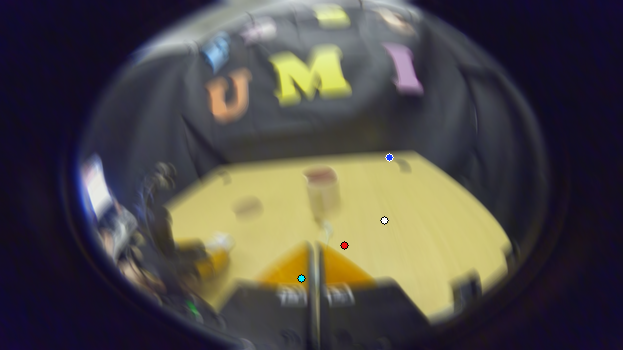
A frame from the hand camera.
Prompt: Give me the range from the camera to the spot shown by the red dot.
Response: 269 mm

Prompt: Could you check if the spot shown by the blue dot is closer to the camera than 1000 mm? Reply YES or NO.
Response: YES

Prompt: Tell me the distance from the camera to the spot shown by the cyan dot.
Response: 84 mm

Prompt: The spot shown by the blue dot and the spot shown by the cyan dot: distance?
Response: 693 mm

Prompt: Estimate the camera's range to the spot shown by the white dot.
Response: 307 mm

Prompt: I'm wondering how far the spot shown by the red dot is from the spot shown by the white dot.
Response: 112 mm

